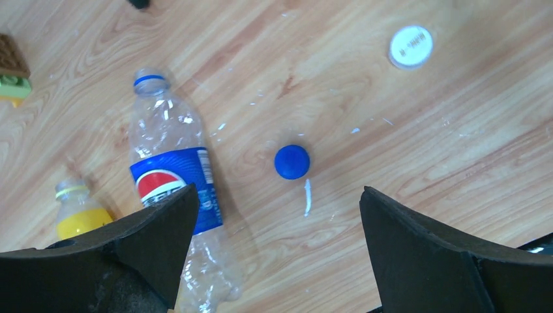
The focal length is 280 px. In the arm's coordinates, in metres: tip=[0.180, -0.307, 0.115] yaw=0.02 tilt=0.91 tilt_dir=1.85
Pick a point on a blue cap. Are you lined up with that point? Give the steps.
Blue cap: at (293, 162)
Going straight down, the gripper lands at: (316, 176)
Gap right in the picture ≈ -0.018 m
Gap up in the picture ≈ 0.013 m
Picture right, in the arm's axes = (cos(yaw), sin(yaw)) = (cos(0.02), sin(0.02)) = (1.000, 0.020)
Picture up, in the arm's axes = (-sin(yaw), cos(yaw)) = (-0.020, 1.000)
Move = gap right · picture right + gap up · picture up = -0.018 · (1.000, 0.020) + 0.013 · (-0.020, 1.000) = (-0.018, 0.013) m
New position = tip + move = (0.180, -0.307) + (-0.018, 0.013) = (0.162, -0.294) m
Length of the move = √((-0.018)² + 0.013²) = 0.022 m
Lined up (within 0.02 m)? 0.022 ≥ 0.02, so no
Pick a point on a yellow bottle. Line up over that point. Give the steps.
Yellow bottle: at (83, 215)
Going straight down, the gripper lands at: (316, 176)
Gap right in the picture ≈ -0.240 m
Gap up in the picture ≈ -0.046 m
Picture right, in the arm's axes = (cos(yaw), sin(yaw)) = (cos(0.02), sin(0.02)) = (1.000, 0.020)
Picture up, in the arm's axes = (-sin(yaw), cos(yaw)) = (-0.020, 1.000)
Move = gap right · picture right + gap up · picture up = -0.240 · (1.000, 0.020) + (-0.046) · (-0.020, 1.000) = (-0.239, -0.051) m
New position = tip + move = (0.180, -0.307) + (-0.239, -0.051) = (-0.059, -0.358) m
Length of the move = √((-0.239)² + (-0.051)²) = 0.244 m
Already lined up (within 0.02 m)? 0.244 ≥ 0.02, so no
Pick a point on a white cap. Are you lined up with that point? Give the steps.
White cap: at (411, 45)
Going straight down, the gripper lands at: (316, 176)
Gap right in the picture ≈ 0.073 m
Gap up in the picture ≈ 0.102 m
Picture right, in the arm's axes = (cos(yaw), sin(yaw)) = (cos(0.02), sin(0.02)) = (1.000, 0.020)
Picture up, in the arm's axes = (-sin(yaw), cos(yaw)) = (-0.020, 1.000)
Move = gap right · picture right + gap up · picture up = 0.073 · (1.000, 0.020) + 0.102 · (-0.020, 1.000) = (0.071, 0.103) m
New position = tip + move = (0.180, -0.307) + (0.071, 0.103) = (0.251, -0.204) m
Length of the move = √(0.071² + 0.103²) = 0.125 m
Lined up (within 0.02 m)? 0.125 ≥ 0.02, so no
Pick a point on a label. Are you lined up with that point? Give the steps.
Label: at (179, 167)
Going straight down, the gripper lands at: (316, 176)
Gap right in the picture ≈ -0.113 m
Gap up in the picture ≈ 0.007 m
Picture right, in the arm's axes = (cos(yaw), sin(yaw)) = (cos(0.02), sin(0.02)) = (1.000, 0.020)
Picture up, in the arm's axes = (-sin(yaw), cos(yaw)) = (-0.020, 1.000)
Move = gap right · picture right + gap up · picture up = -0.113 · (1.000, 0.020) + 0.007 · (-0.020, 1.000) = (-0.113, 0.005) m
New position = tip + move = (0.180, -0.307) + (-0.113, 0.005) = (0.067, -0.302) m
Length of the move = √((-0.113)² + 0.005²) = 0.113 m
Lined up (within 0.02 m)? 0.113 ≥ 0.02, so no
